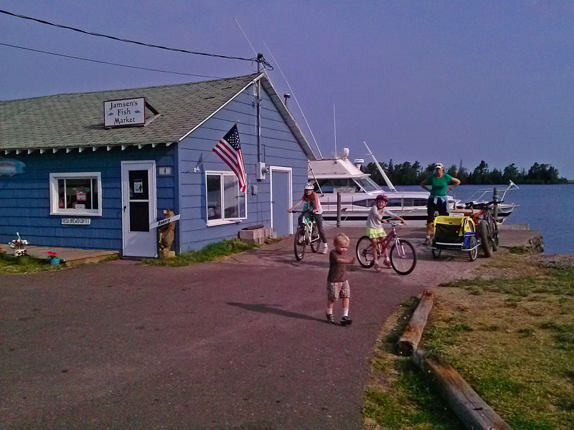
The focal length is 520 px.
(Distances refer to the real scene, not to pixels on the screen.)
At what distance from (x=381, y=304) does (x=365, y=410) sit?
370cm

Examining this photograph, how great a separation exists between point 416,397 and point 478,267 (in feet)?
23.3

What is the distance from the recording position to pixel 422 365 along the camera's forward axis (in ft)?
16.1

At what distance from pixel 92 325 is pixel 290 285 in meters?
3.55

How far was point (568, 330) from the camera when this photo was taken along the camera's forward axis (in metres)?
6.07

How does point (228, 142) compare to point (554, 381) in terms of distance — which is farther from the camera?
point (228, 142)

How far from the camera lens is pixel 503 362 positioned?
16.8 ft

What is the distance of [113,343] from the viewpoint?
605 centimetres

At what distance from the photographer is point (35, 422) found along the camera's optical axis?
4012 millimetres

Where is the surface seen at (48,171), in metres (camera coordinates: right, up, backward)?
(-6.24, 1.14, -13.72)

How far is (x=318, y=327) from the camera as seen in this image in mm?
6594

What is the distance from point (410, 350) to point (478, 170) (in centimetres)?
6046

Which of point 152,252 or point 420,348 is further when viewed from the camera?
point 152,252

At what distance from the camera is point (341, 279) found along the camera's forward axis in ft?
22.2

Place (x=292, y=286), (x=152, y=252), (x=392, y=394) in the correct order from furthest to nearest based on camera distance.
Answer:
(x=152, y=252)
(x=292, y=286)
(x=392, y=394)

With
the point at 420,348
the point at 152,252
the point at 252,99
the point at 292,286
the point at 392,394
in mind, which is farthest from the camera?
the point at 252,99

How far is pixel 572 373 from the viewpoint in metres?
4.81

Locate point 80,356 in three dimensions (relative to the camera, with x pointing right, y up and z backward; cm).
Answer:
(-220, -151, -559)

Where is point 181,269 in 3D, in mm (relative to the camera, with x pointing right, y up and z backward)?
(-2217, -1157, -11055)

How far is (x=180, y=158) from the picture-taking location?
1205cm

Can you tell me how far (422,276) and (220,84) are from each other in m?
8.81

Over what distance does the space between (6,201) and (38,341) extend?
9.76m

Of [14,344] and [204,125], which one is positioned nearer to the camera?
[14,344]
